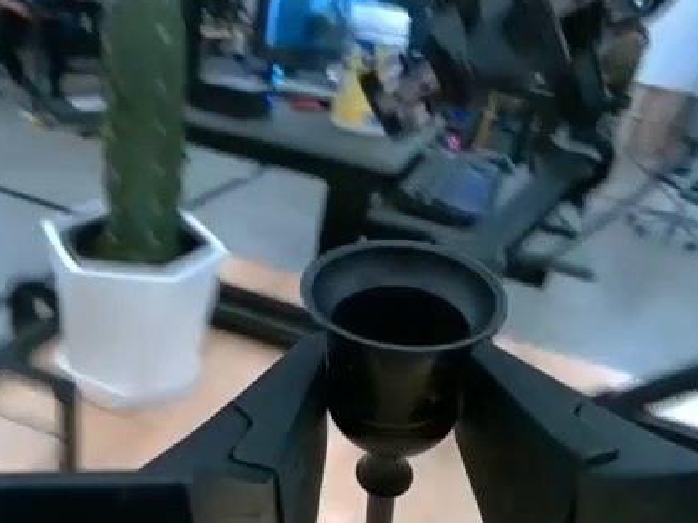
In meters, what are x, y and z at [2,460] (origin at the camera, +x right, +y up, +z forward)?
(-0.143, -0.082, 0.218)

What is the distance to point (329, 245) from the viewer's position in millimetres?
945

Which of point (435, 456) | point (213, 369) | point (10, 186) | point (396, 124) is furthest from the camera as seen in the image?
point (10, 186)

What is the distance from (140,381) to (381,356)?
1.385 feet

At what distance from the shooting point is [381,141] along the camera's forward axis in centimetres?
97.8

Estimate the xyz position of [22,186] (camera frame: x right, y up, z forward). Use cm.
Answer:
(-177.7, 40.6, 287.8)

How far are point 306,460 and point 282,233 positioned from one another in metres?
2.926

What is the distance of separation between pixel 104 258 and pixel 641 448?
0.444 m

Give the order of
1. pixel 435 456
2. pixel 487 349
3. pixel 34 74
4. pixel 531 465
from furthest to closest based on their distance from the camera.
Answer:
pixel 34 74 > pixel 435 456 > pixel 487 349 > pixel 531 465

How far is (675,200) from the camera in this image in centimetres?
432.9

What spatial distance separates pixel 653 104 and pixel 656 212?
2.692 feet

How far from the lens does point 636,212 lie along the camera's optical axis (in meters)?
4.235

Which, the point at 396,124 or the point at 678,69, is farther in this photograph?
the point at 678,69

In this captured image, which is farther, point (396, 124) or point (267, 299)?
point (267, 299)

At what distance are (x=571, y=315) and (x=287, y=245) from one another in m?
1.456

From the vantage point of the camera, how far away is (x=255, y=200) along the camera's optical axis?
3.353m

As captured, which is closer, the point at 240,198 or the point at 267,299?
the point at 267,299

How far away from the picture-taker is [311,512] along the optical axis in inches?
3.29

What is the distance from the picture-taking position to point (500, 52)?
0.311 meters

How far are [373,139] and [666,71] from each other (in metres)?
4.121

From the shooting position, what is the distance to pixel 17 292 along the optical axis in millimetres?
540

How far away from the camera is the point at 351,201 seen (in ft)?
2.950

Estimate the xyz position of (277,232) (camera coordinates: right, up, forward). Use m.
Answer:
(-0.391, 0.160, 2.961)
